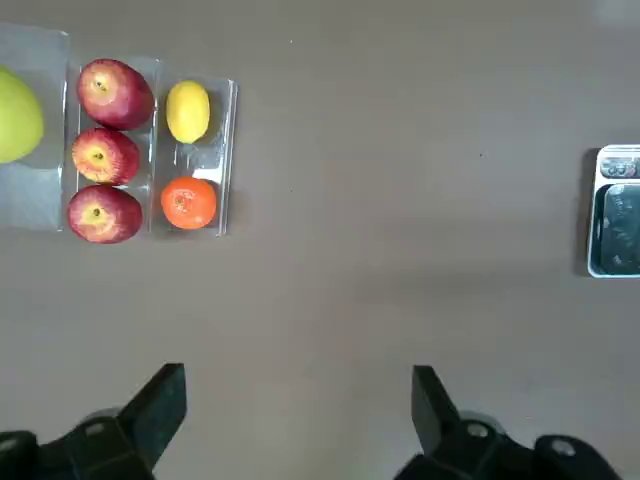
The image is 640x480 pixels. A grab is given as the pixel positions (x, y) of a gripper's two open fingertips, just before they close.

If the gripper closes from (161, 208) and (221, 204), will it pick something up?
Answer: No

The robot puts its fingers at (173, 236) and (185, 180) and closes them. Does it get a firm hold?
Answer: No

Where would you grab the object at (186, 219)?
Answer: [[187, 171], [194, 234]]

